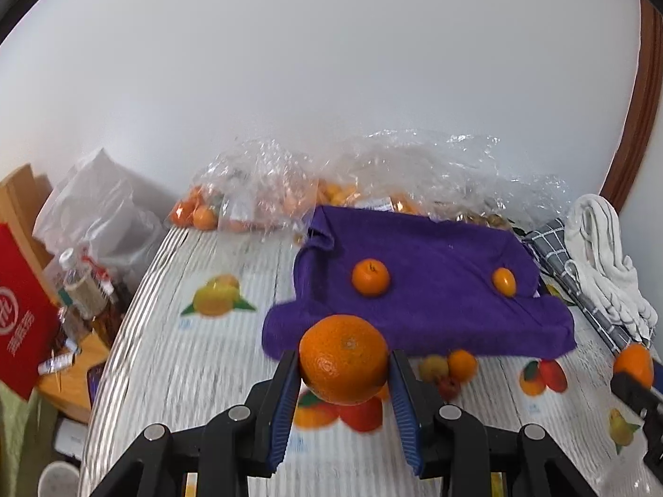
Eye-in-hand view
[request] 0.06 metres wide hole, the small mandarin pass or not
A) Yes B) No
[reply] A
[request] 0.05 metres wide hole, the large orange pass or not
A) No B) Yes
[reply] B
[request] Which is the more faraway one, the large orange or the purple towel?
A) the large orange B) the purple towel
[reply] B
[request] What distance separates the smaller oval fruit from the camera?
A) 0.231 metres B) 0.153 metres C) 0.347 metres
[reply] C
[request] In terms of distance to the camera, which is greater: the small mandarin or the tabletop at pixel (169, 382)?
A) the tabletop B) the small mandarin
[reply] B
